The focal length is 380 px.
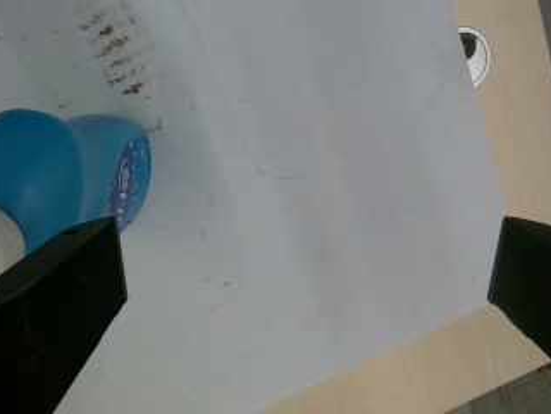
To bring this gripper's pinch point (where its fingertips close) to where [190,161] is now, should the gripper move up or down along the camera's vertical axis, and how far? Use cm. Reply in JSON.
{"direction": "up", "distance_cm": 4.4}

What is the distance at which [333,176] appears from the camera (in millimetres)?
324

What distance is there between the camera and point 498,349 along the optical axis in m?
0.386

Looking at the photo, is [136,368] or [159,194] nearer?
[159,194]

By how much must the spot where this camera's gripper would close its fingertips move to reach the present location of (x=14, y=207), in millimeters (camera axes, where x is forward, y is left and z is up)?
(21, 102, 6)

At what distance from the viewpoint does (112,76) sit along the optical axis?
0.937 ft

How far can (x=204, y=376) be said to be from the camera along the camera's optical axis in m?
0.346

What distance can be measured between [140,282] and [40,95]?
16.7cm

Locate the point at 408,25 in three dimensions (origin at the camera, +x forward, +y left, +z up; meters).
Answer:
(0.306, -0.109, 0.149)

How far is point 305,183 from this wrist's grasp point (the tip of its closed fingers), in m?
0.212

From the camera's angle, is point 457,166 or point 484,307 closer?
point 457,166

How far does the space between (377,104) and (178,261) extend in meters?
0.216

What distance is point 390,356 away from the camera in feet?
1.213

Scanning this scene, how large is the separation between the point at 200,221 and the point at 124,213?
0.265 feet

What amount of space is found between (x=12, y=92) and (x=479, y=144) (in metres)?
0.386

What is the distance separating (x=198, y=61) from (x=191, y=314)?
0.214 metres

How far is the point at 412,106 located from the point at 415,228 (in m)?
0.109

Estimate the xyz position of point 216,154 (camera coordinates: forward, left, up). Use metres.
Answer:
(0.308, 0.049, 0.043)

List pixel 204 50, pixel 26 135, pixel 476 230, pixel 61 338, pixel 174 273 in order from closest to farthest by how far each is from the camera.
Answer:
1. pixel 61 338
2. pixel 26 135
3. pixel 204 50
4. pixel 174 273
5. pixel 476 230

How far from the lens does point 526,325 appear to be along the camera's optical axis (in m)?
0.086

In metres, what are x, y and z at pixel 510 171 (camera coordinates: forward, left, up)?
(0.359, -0.225, 0.034)

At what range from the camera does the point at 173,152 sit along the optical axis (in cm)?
30.3

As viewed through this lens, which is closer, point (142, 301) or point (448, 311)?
point (142, 301)

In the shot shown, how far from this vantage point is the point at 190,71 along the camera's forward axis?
0.292m

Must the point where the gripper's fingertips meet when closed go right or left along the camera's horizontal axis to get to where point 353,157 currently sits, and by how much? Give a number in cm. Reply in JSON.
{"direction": "right", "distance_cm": 6.0}

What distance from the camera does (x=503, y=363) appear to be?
39.0 cm

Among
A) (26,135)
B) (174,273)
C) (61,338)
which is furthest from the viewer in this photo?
(174,273)
